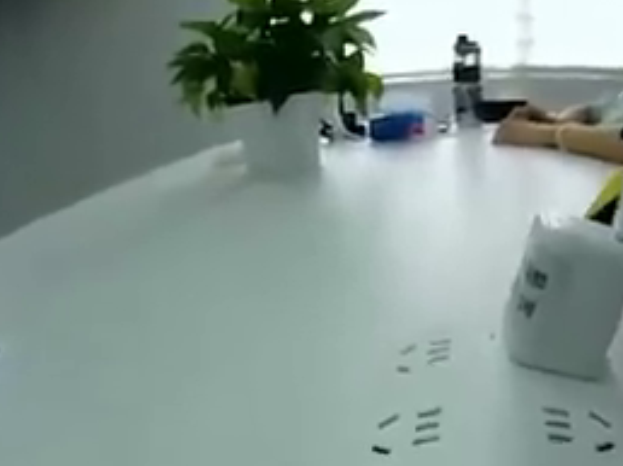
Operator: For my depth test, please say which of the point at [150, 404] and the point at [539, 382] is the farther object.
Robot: Between the point at [539, 382] and the point at [150, 404], the one that lies farther from the camera is the point at [150, 404].
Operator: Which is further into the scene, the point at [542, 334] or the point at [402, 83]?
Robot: Comparing the point at [402, 83] and the point at [542, 334], the more distant object is the point at [402, 83].
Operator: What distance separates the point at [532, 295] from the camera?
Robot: Along the camera's viewing axis, the point at [532, 295] is 153 millimetres out.
